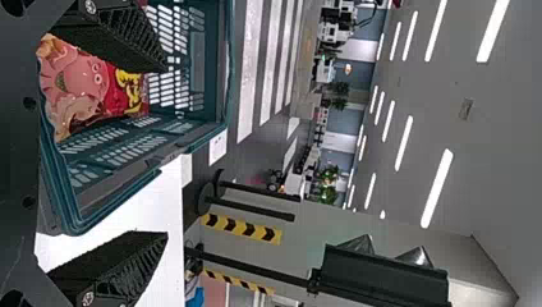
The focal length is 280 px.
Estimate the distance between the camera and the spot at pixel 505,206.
8 feet
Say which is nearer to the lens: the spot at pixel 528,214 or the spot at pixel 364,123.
The spot at pixel 528,214
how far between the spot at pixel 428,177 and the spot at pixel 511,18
8 feet
